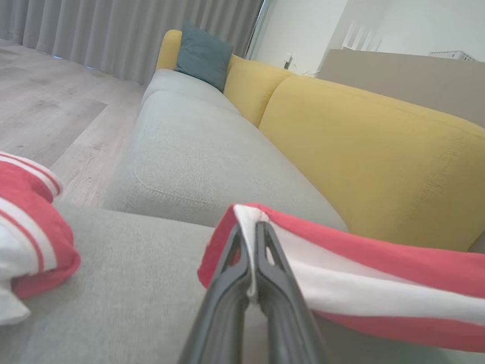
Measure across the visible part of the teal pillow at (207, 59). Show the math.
Actual size: about 43.1 cm
Endpoints: (180, 46), (227, 68)
Apparent size = sqrt((227 - 180)^2 + (68 - 46)^2) = 52 px
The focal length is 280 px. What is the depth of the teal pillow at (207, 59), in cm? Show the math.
Depth = focal length * actual size / apparent size = 280 * 43.1 / 52 = 232.1 cm
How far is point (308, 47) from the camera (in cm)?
191.4
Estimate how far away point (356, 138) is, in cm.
82.7
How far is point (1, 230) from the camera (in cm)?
16.9
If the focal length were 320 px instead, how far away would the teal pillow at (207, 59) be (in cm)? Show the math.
Depth = focal length * actual size / apparent size = 320 * 43.1 / 52 = 265.2 cm
